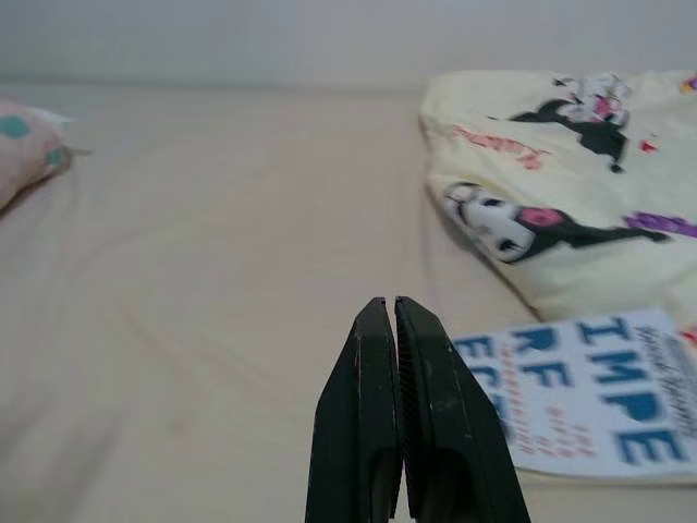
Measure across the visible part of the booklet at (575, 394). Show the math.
True span ≈ 14.1 cm
Opposite edges: (575, 321), (575, 476)
Span in the image = 476 - 321 = 155 px
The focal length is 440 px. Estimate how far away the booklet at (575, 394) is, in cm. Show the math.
Distance = focal length · true span / span in the image = 440 · 14.1 / 155 = 40.0 cm
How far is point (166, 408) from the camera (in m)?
0.420
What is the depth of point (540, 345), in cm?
42.3
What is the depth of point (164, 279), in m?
0.538
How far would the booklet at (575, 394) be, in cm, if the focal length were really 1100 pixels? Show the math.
Distance = focal length · true span / span in the image = 1100 · 14.1 / 155 = 100.1 cm
